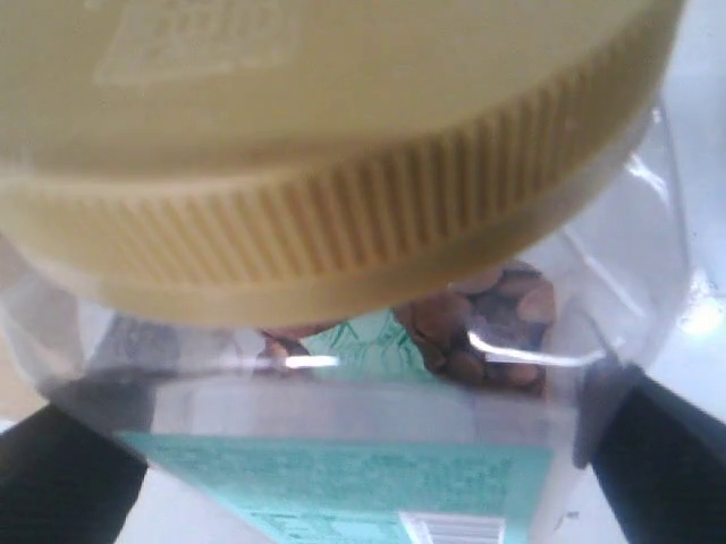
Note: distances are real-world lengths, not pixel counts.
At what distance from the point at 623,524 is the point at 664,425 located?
2.7 cm

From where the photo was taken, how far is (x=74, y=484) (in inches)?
3.55

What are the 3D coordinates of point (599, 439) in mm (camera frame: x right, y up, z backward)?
(47, -38, -112)

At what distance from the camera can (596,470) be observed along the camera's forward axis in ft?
0.375

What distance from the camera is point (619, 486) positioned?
10.5 cm

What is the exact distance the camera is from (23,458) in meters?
0.080

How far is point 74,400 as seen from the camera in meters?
0.096

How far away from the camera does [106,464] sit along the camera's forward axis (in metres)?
0.099

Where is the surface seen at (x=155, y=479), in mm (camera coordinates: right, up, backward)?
(-70, -79, -192)

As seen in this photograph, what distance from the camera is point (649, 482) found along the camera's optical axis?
0.312 feet

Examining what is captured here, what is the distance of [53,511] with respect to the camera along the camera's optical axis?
0.277 feet

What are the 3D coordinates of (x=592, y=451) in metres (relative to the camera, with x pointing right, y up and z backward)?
(0.048, -0.042, -0.116)

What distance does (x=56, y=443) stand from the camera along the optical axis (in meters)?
0.085
